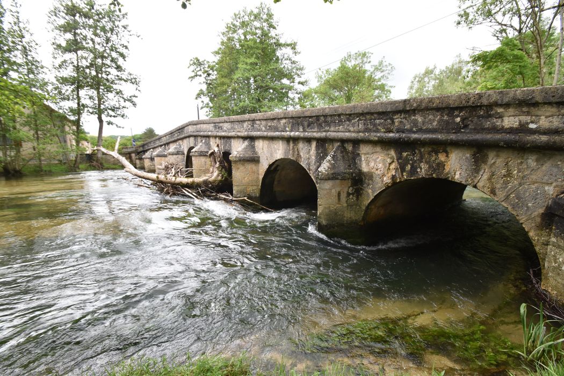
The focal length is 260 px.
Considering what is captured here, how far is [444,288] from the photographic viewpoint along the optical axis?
3.76 meters

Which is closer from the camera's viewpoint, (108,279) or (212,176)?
(108,279)

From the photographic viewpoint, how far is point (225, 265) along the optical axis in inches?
181

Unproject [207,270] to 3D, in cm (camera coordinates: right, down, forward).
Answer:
(-125, 139, 440)

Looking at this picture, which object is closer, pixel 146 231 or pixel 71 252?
pixel 71 252

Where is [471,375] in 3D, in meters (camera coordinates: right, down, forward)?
(1.62, 1.60, 2.24)

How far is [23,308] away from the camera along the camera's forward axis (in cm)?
335

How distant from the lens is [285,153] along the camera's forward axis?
6.75 meters

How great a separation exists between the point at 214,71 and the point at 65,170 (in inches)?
558

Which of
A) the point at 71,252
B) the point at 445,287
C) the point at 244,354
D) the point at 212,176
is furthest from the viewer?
the point at 212,176

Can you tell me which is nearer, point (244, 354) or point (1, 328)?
point (244, 354)

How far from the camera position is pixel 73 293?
368cm

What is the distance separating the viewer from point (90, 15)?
62.0 ft

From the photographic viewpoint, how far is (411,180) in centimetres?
447

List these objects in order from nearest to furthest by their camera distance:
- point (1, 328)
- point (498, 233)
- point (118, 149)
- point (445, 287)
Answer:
point (1, 328) < point (445, 287) < point (498, 233) < point (118, 149)

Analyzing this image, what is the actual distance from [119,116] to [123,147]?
4308 millimetres

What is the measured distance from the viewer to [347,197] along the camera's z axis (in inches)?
193

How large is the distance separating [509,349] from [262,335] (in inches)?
93.9

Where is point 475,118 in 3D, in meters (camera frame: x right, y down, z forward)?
(2.32, -0.83, 3.16)

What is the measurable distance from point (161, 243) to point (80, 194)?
7916mm

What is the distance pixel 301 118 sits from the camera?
6.03 meters

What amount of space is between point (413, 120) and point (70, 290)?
552 cm

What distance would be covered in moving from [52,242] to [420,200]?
8063 millimetres
